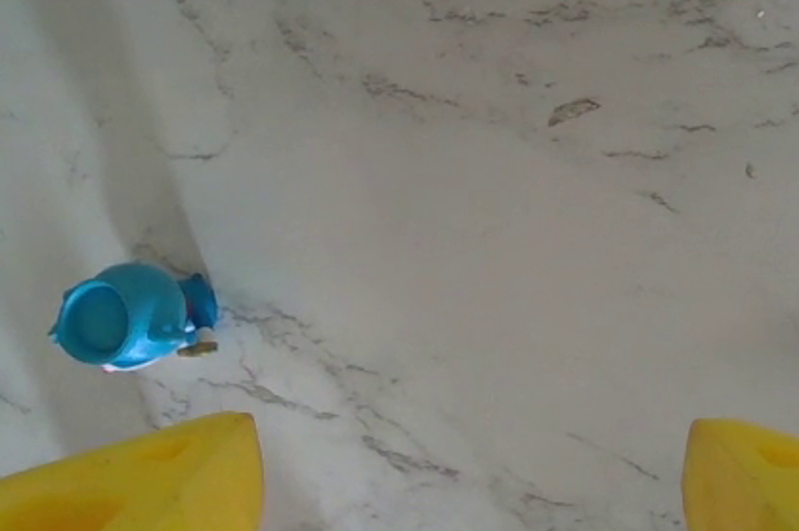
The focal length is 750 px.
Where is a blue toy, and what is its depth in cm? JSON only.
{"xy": [134, 316], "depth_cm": 19.2}
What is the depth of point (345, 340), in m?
0.221
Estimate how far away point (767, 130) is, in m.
0.193
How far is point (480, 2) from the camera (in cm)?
21.6
